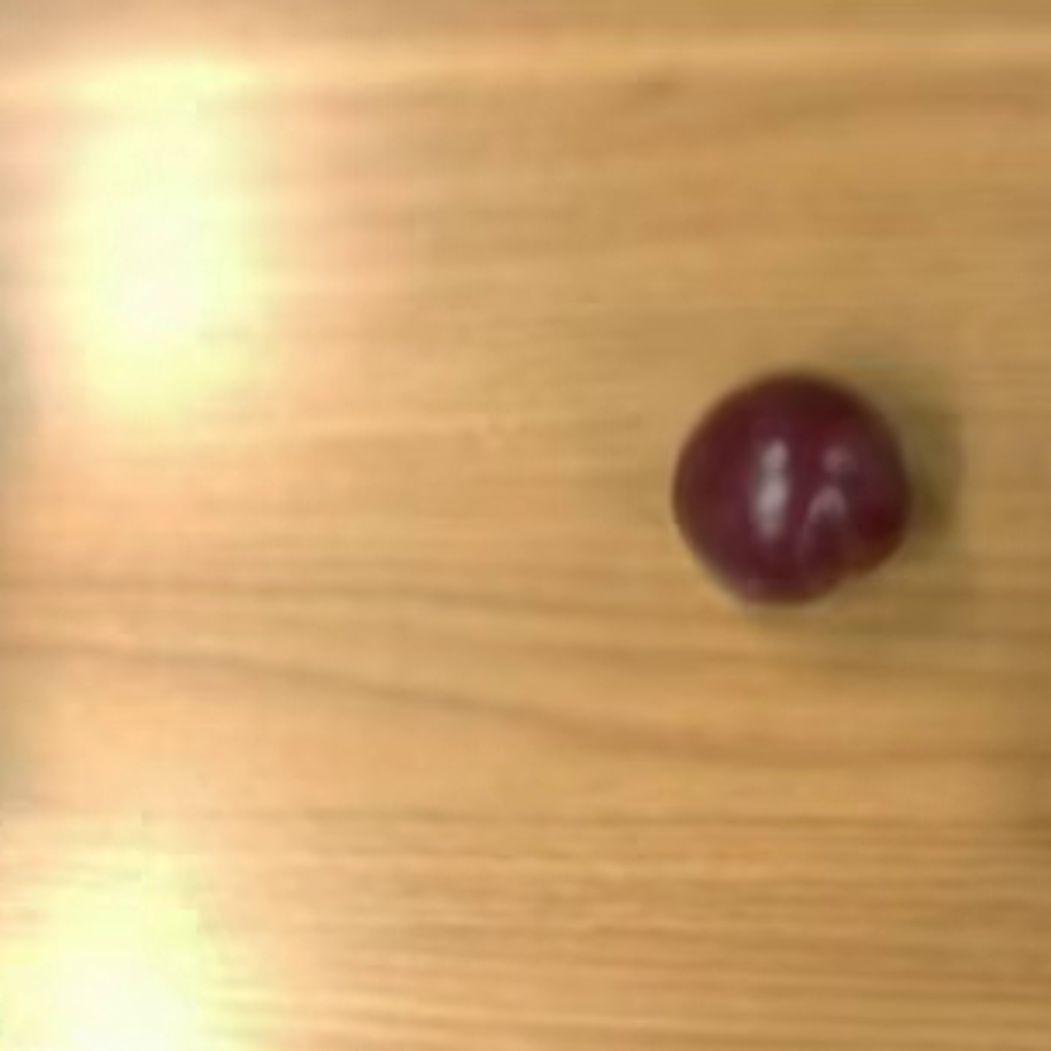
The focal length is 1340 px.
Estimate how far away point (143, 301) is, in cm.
34.5
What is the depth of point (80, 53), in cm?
36.2
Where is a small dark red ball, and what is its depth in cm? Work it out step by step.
Position in the image: (794, 487)
Edges: (685, 539), (895, 434)
Size in pixels = √((895 − 685)² + (539 − 434)²) = 235 px
Actual size ≈ 5.0 cm
Depth = focal length × actual size ÷ size in pixels = 1340 × 5.0 ÷ 235 = 28.5 cm
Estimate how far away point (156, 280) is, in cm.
34.6
